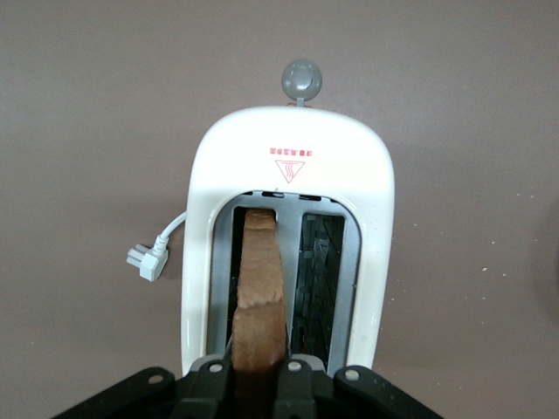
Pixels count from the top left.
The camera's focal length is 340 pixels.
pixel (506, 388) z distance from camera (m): 0.39
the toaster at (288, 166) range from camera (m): 0.19
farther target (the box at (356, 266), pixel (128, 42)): not visible
